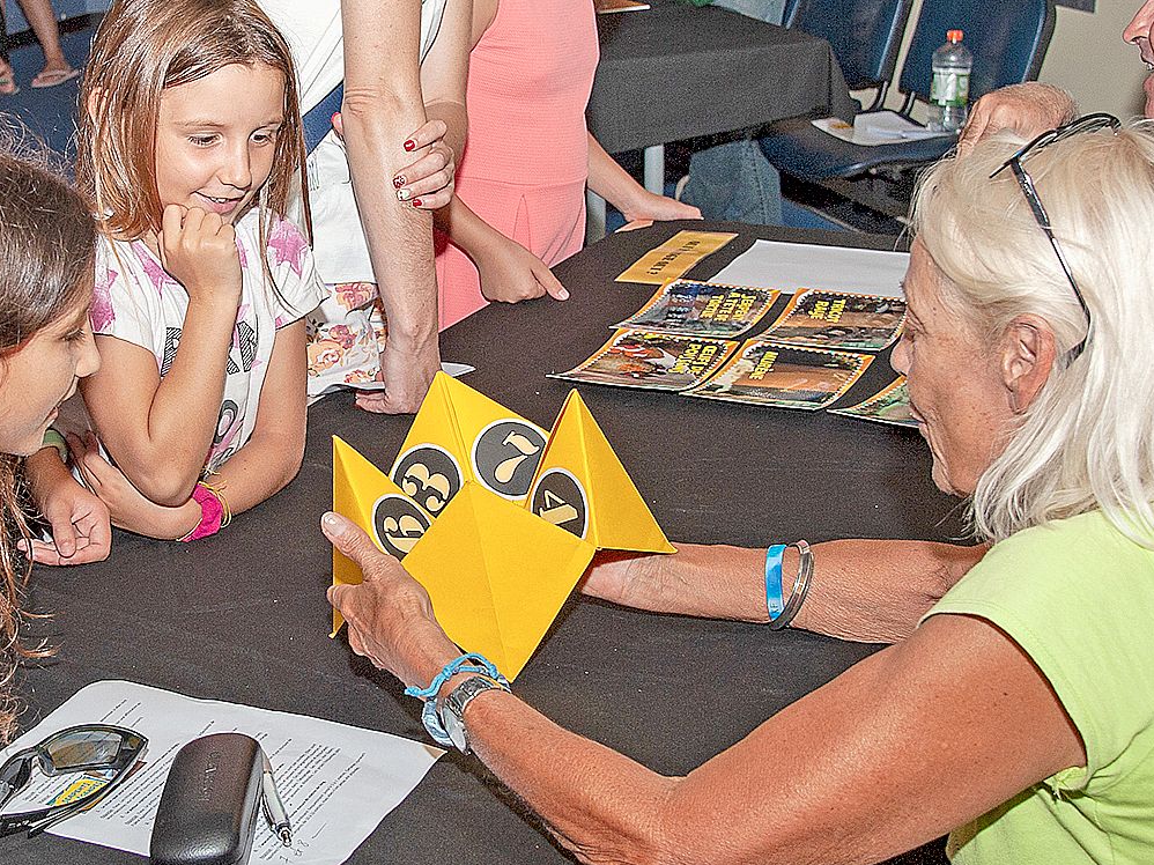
| farther from camera (the black eyeglasses case located at x=208, y=812 vs the spot at pixel x=400, y=143) | the spot at pixel x=400, y=143 |
| the girl in white t-shirt located at x=193, y=258 depth from viewpoint | 1.88 metres |
| closest between the spot at pixel x=1071, y=535 and the colorful brochure located at x=785, y=377 | the spot at pixel x=1071, y=535 |
| depth reading for the spot at pixel x=768, y=622 | 1.67 metres |
